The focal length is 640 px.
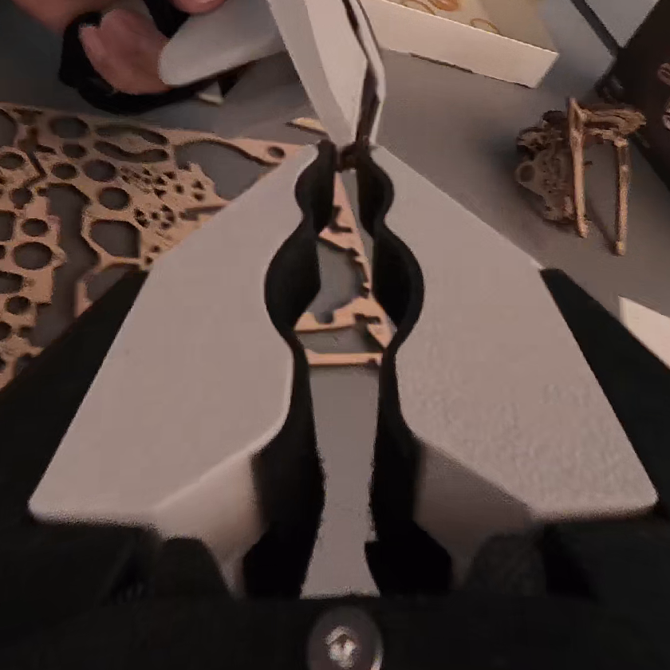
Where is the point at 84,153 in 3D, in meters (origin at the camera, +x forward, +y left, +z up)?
(0.273, 0.108, 0.082)

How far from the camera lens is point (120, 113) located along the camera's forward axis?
26.7 centimetres

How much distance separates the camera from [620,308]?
1.139ft

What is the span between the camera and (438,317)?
8.8cm

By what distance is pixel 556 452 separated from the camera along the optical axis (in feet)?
0.239

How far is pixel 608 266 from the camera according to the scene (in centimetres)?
36.5

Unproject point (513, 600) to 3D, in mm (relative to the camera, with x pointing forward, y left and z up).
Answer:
(58, -15, -21)

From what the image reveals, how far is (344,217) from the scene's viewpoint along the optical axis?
305 millimetres

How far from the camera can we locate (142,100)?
0.259m

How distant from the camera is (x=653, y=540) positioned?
0.216 ft

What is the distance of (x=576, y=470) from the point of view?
0.071 meters

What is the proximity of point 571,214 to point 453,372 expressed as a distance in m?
0.310

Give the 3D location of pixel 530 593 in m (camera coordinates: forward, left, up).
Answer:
(0.062, -0.018, -0.022)
